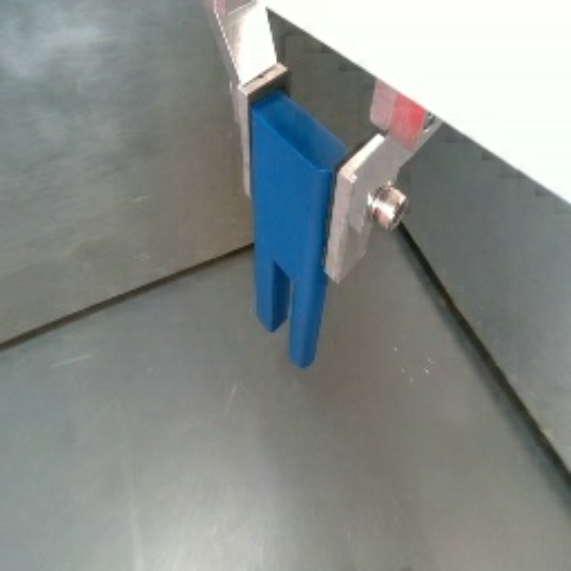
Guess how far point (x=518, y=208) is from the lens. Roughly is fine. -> 24 centimeters
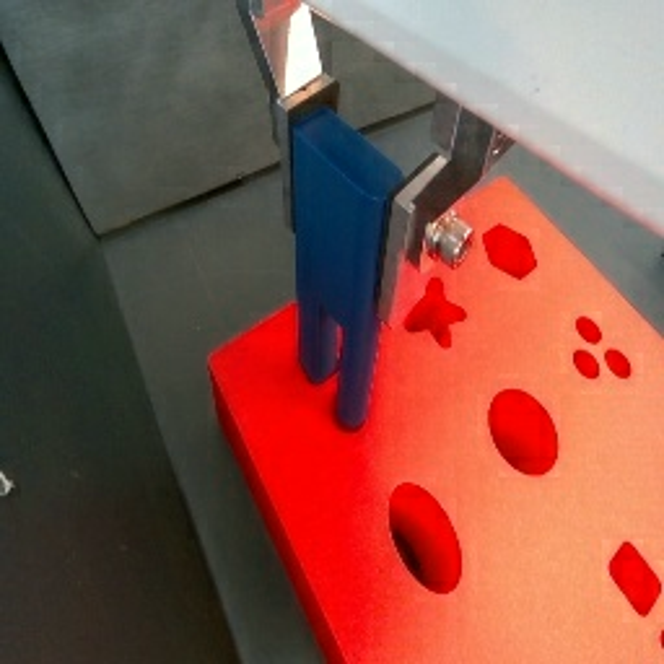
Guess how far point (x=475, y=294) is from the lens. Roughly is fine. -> 24 centimeters
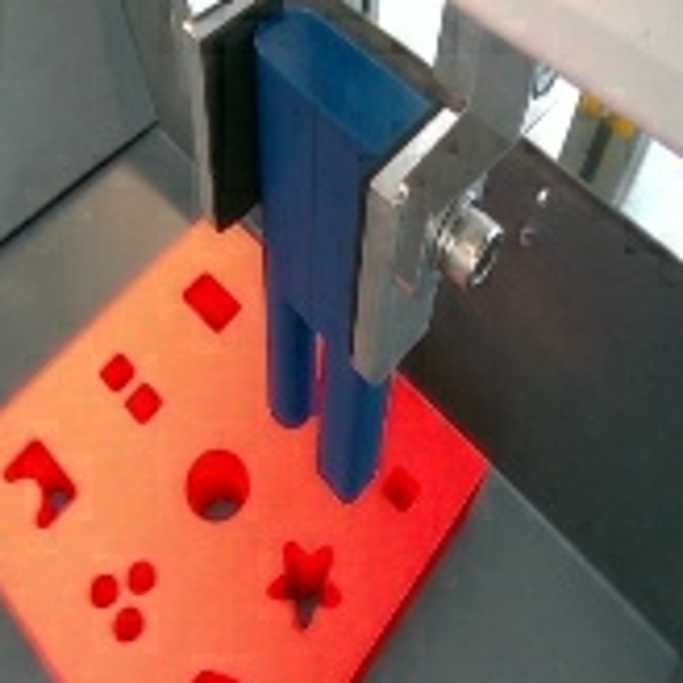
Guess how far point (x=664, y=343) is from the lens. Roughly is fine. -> 35 centimeters
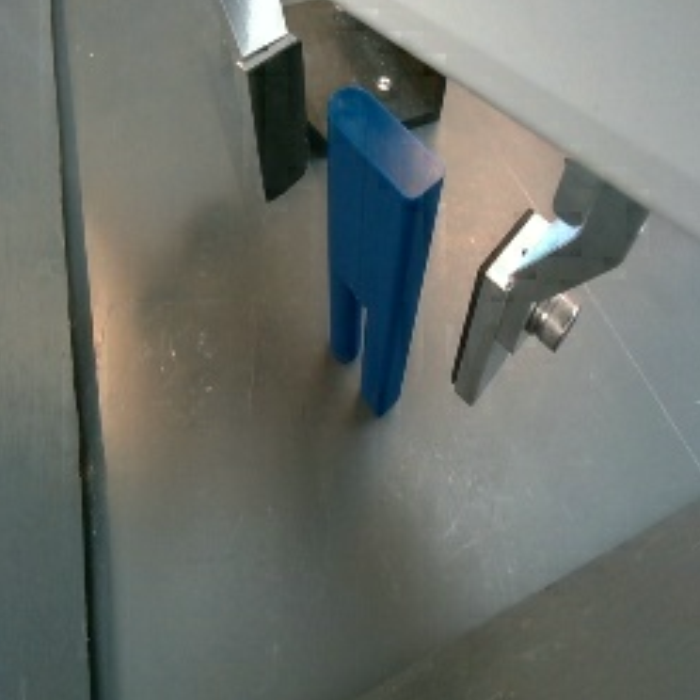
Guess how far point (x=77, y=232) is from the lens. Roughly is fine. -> 24 centimeters
